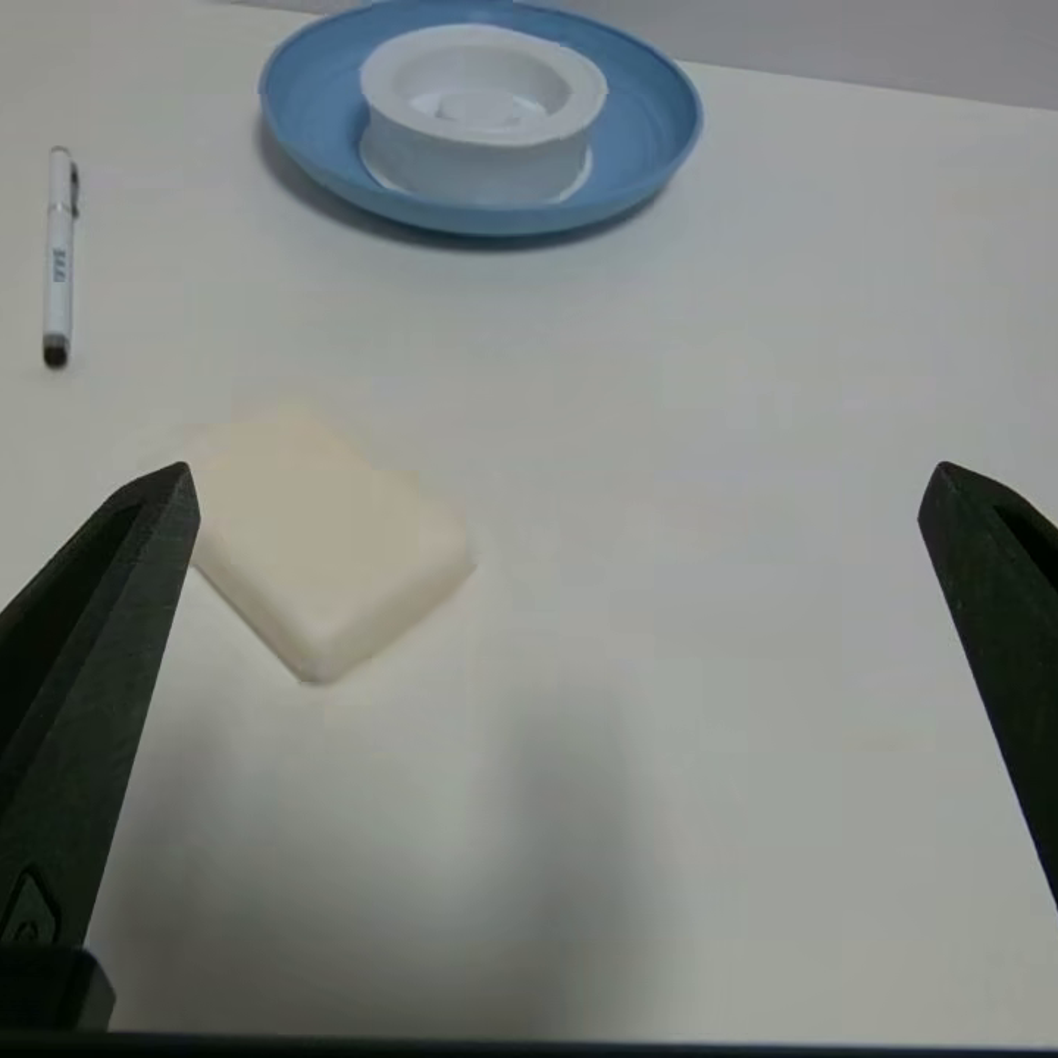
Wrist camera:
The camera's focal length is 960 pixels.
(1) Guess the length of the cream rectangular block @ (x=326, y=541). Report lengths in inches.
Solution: 3.3 inches
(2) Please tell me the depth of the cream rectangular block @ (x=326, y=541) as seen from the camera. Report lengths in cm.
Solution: 26.2 centimeters
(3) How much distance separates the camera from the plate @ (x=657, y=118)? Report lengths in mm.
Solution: 453 millimeters
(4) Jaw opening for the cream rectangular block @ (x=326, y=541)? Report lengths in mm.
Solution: 57 millimeters
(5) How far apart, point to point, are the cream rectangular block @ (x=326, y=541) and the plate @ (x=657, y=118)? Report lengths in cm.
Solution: 30.5 centimeters
